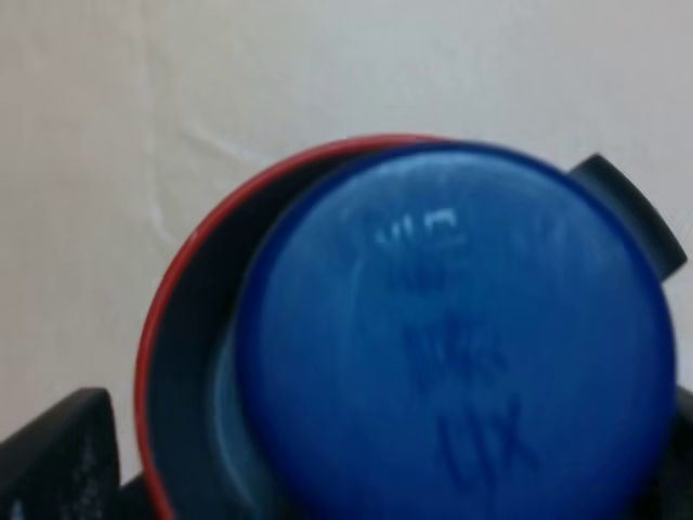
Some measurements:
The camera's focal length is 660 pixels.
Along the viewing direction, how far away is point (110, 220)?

Approx. 24.2 cm

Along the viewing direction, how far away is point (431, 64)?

Approx. 25.9 cm

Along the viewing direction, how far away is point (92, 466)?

Approx. 10.1 cm

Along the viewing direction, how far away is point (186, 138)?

Approx. 25.0 cm

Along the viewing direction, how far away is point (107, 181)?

Approx. 24.6 cm

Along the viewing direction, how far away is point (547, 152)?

Approx. 25.2 cm

